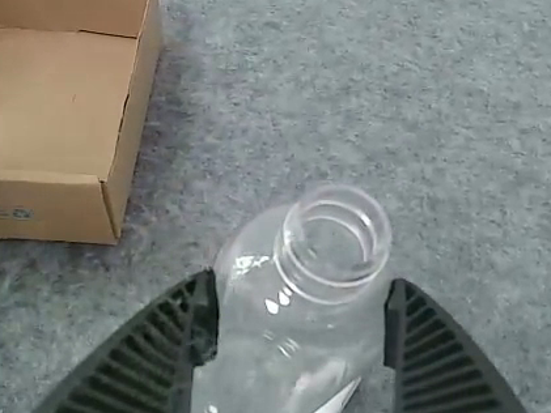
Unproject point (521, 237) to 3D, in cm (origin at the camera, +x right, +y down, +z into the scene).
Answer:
(13.7, 1.7, 32.3)

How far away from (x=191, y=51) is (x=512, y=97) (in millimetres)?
216

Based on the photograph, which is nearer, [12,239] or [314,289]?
[314,289]

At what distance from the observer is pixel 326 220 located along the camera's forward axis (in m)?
0.133

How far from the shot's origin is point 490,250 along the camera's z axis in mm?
317

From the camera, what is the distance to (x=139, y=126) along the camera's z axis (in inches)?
13.11

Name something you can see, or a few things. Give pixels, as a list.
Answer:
- clear open bottle (289, 336)

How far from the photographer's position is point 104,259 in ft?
0.975

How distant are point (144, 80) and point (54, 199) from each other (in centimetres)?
10.2

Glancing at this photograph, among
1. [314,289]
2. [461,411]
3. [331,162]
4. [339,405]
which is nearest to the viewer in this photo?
[461,411]

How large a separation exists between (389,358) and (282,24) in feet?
1.097

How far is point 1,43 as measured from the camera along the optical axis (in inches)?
14.65

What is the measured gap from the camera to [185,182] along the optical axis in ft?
1.074

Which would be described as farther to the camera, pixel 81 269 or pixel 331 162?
pixel 331 162

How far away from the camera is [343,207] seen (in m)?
0.134

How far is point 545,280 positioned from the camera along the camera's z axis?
1.011 ft

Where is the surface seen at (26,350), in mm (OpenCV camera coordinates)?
(-109, 63, 270)

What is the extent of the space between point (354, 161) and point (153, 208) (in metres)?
0.117
